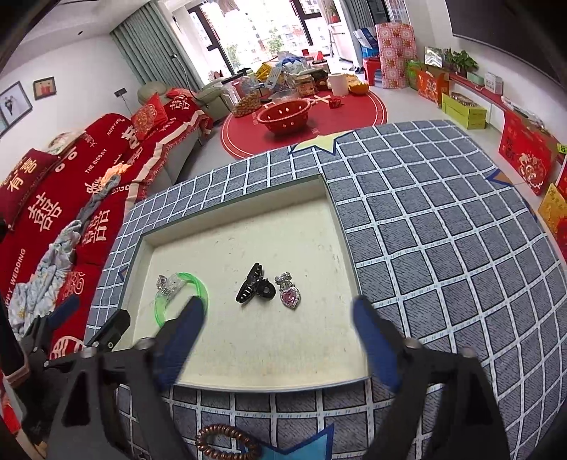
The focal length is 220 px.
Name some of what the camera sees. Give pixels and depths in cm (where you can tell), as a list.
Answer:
- brown spiral hair tie (226, 444)
- checked counter cloth (443, 247): 17.2 cm
- tray (340, 219): 19.4 cm

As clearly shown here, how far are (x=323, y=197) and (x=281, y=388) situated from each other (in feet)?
0.686

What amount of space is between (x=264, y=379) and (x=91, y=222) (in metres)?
1.237

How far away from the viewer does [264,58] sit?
3139mm

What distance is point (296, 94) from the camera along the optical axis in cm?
81.3

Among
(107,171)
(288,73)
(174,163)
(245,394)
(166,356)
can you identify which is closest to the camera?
(166,356)

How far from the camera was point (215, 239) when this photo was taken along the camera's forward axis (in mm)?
280

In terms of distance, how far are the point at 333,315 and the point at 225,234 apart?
0.561ft

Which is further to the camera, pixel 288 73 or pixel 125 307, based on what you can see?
pixel 288 73

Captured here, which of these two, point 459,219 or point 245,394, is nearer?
point 245,394

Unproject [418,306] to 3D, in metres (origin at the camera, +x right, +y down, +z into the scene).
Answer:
(0.121, 0.056, 0.154)

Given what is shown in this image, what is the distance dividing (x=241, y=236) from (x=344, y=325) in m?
0.162

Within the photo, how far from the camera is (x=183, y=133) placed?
149.9cm

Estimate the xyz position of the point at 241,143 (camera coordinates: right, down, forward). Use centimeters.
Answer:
(-13.1, -35.6, 72.3)

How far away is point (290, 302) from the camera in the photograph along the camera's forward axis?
0.191m

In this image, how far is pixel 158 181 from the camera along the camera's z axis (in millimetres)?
1169

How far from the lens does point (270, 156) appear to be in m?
0.365

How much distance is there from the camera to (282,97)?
33.70 inches
